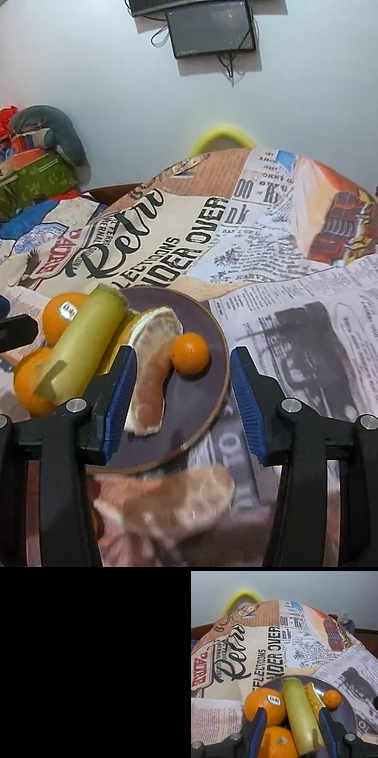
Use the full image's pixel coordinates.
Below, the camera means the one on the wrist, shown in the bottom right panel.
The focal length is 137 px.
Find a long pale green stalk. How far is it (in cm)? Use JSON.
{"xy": [300, 717], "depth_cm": 16.0}
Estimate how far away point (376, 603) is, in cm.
155.7
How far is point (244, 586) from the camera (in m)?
1.063
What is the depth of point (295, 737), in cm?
15.2
